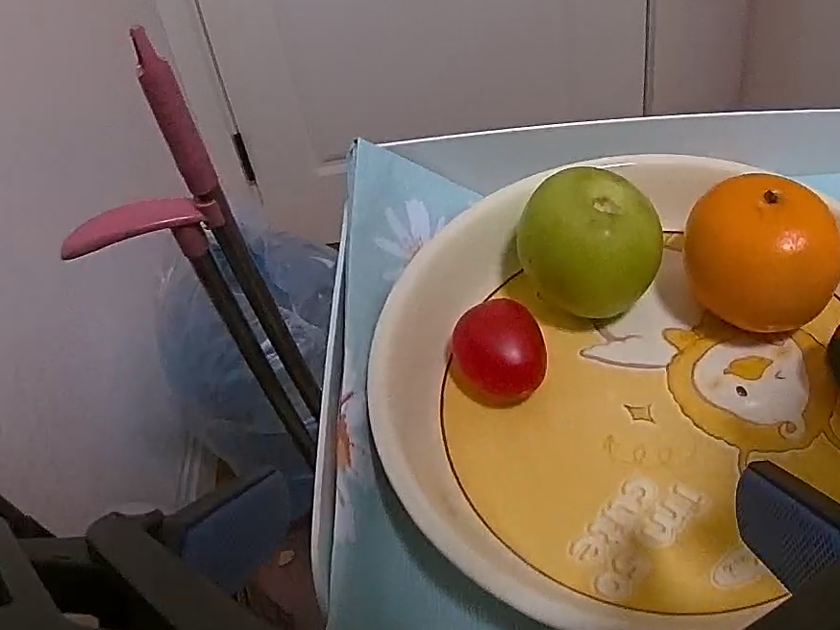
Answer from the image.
Input: If the green fruit at 587,235 were exchanged with the orange at 763,252, would the green fruit at 587,235 have to travel leftward in the camera's view?
Output: no
Input: Compared with the orange at 763,252, which side edge of the frame is the small red tomato at 497,339 closer to, left or right?
Output: left
Input: After a vertical flip of this frame, where would the plate at 587,499 appear: left or right?
Output: right
Input: On which side should I place a label so it stays clear of the green fruit at 587,235, left or right?
Output: left
